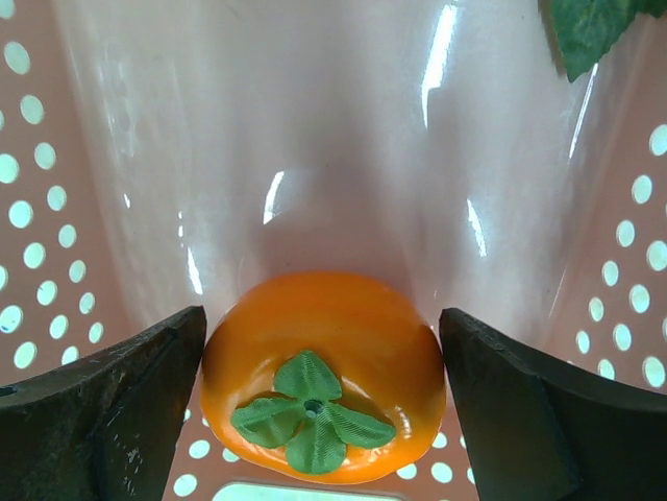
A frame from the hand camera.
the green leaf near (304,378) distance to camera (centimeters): 11.6
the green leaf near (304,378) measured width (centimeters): 1.7
